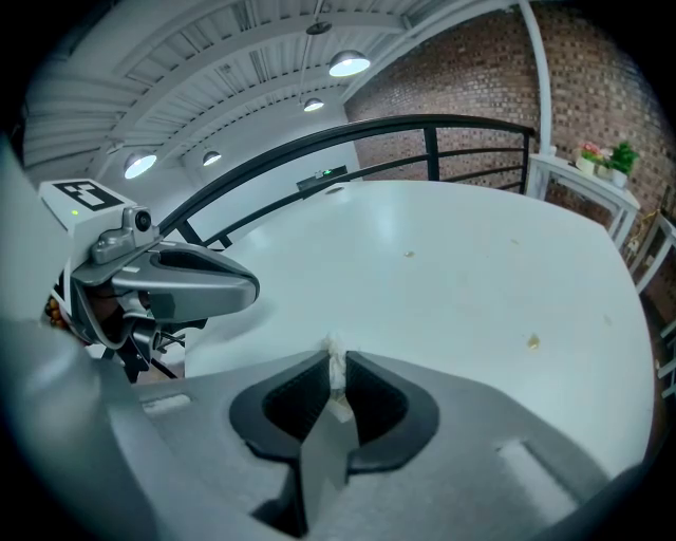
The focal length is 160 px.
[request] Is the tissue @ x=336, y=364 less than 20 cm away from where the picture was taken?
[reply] yep
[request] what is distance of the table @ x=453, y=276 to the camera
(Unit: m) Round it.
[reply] ~0.14 m
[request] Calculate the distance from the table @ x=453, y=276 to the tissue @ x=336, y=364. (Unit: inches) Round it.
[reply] ~5 in
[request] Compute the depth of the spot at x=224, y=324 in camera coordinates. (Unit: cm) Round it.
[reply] ~19 cm
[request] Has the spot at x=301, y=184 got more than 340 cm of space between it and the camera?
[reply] yep
